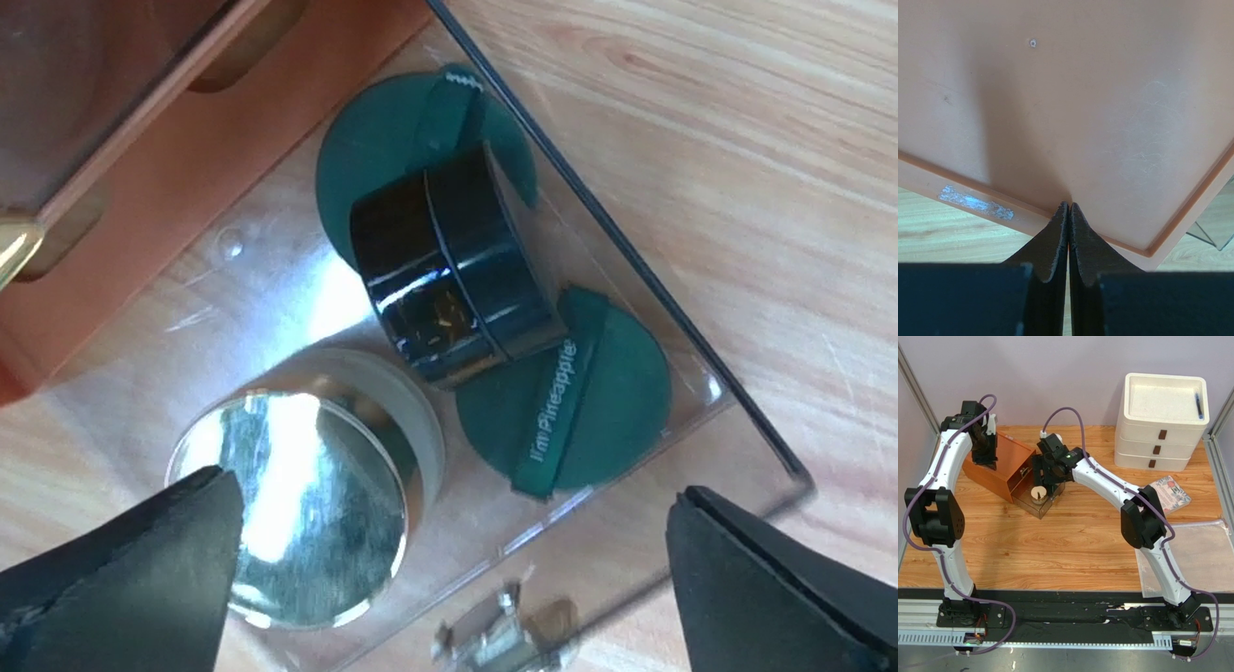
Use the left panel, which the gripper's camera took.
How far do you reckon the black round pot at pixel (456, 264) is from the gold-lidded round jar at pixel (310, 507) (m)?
Just about 0.057 m.
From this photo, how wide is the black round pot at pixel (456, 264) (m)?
Approximately 0.031 m.
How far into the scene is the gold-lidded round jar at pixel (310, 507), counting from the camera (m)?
I'd say 0.171 m.
